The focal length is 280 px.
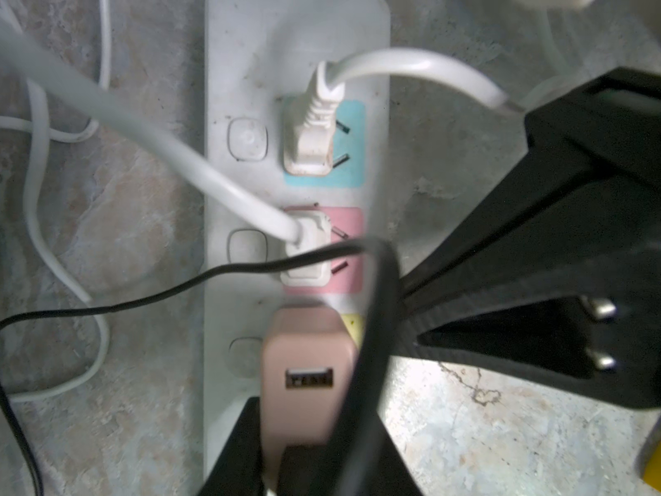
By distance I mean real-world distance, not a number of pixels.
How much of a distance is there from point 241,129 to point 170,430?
0.465ft

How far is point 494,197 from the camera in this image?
0.092 metres

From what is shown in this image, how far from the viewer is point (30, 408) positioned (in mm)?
124

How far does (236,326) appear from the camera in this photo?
113mm

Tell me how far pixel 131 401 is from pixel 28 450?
0.165ft

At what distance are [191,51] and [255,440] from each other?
0.525 ft

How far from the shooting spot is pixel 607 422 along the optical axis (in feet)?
0.568

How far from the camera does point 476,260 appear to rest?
87mm

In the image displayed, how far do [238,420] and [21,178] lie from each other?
15.2 centimetres

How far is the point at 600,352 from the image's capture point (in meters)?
0.079

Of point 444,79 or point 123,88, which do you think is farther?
point 123,88

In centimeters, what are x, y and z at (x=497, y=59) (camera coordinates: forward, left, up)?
(16.0, -9.0, 9.6)

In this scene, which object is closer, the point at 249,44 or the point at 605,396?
the point at 605,396

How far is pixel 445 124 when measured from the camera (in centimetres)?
15.5

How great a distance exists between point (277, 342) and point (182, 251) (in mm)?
93

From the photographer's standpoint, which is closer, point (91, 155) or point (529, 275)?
point (529, 275)

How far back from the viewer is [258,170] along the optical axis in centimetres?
11.3

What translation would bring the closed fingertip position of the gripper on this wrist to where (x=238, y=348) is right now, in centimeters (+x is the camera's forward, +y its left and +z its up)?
(1.8, 3.1, 1.2)

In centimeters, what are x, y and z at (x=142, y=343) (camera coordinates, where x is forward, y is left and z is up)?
(13.2, 9.5, -4.5)

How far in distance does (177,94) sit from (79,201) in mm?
69

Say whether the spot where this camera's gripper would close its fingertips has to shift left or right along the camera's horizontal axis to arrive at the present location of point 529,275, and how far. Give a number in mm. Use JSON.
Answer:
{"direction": "right", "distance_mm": 57}

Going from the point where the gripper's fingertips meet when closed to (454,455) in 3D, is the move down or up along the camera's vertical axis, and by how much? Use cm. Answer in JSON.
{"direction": "down", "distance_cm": 5.6}

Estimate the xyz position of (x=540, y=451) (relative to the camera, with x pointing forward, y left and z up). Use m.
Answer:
(0.167, -0.119, -0.109)

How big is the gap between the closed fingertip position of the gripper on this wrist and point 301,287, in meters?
0.042

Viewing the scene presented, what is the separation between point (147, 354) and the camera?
132mm
